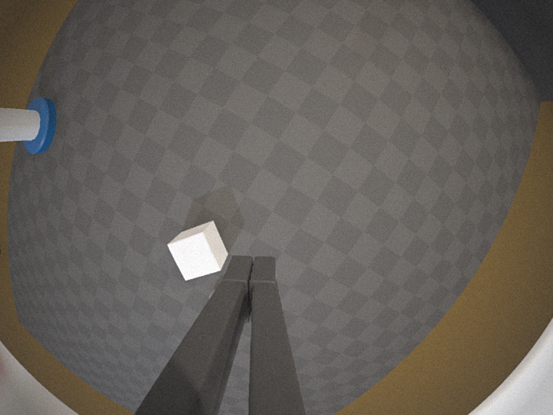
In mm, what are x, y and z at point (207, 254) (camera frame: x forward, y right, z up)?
(220, -68, -47)

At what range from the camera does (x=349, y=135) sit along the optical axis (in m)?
0.238

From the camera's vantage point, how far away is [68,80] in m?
0.209

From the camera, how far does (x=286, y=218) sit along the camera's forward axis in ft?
0.845

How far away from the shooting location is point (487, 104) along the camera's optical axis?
8.84 inches

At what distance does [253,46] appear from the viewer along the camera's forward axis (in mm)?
215

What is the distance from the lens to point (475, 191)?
25.3cm

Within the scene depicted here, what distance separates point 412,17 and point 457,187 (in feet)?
0.794

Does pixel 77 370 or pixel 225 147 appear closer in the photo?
pixel 225 147

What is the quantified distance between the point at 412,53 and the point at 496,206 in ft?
0.890

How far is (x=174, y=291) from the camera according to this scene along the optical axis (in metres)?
0.278

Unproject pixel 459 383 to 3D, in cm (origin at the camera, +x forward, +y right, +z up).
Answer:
(136.2, 188.1, -181.0)

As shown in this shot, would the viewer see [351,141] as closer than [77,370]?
Yes

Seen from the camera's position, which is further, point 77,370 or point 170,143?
point 77,370

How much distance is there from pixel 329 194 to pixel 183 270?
177mm

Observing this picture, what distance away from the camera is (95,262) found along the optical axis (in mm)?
269

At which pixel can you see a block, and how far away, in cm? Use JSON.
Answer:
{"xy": [198, 250], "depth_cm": 21.9}

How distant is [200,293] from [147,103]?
0.802 ft
